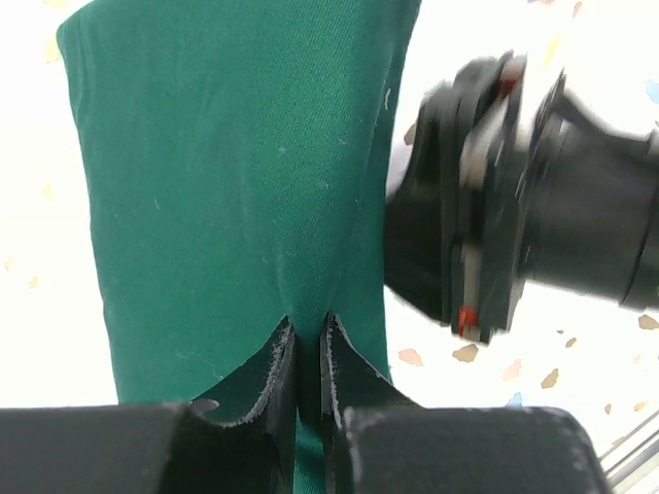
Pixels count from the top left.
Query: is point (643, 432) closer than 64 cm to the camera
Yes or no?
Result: yes
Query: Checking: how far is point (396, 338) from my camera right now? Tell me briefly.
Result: Judging by eye, point (396, 338) is 28.8 cm from the camera.
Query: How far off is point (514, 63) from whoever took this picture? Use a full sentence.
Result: Seen from the camera, point (514, 63) lies at a depth of 13.4 cm.
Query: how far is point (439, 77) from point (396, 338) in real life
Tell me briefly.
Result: Point (396, 338) and point (439, 77) sit about 17.8 cm from each other.
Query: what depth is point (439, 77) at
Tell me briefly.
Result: The camera sees point (439, 77) at a depth of 25.7 cm.
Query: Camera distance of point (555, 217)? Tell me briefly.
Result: Point (555, 217) appears at a camera distance of 12.2 cm.
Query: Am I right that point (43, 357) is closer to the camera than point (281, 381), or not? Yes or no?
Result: no
